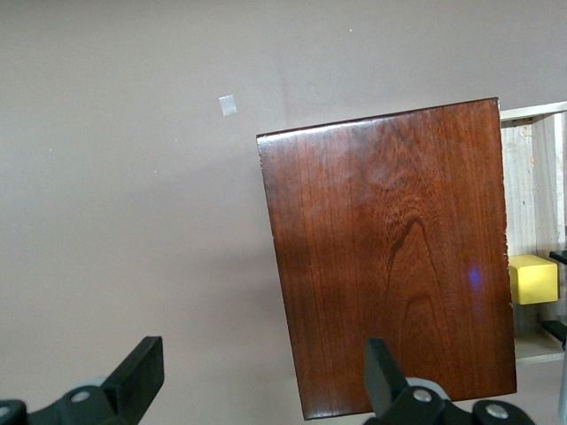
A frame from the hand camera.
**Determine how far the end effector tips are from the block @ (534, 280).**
about 16.0 inches

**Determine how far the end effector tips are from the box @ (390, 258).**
about 9.8 inches

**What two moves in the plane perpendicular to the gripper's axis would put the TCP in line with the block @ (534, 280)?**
right: 12.4 inches; down: 1.5 inches

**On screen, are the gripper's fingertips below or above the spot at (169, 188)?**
below

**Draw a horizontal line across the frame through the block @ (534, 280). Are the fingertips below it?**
yes

